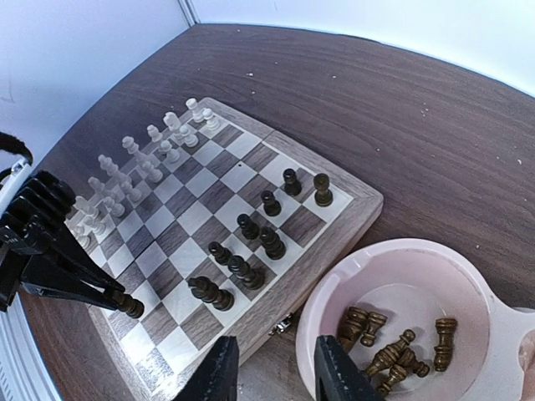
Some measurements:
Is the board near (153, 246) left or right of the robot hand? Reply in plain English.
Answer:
In the photo, the board near (153, 246) is found to the left of the gripper.
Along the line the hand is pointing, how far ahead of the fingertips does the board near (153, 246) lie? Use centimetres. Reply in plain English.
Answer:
Only counting the approach direction, the board near (153, 246) is forward of the fingertip plane by 16.2 centimetres.
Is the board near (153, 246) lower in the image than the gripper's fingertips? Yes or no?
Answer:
No.
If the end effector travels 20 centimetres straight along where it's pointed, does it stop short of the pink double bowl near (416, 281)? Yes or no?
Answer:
No
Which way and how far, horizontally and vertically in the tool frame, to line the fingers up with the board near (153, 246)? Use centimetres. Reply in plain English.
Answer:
The alignment correction needed for the board near (153, 246) in the gripper's own frame is 12.1 centimetres left and 6.5 centimetres down.
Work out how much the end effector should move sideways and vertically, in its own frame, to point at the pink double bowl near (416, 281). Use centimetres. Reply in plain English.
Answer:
To center the pink double bowl near (416, 281) on the tool axis, the gripper moves 11.7 centimetres right and 5.8 centimetres down.
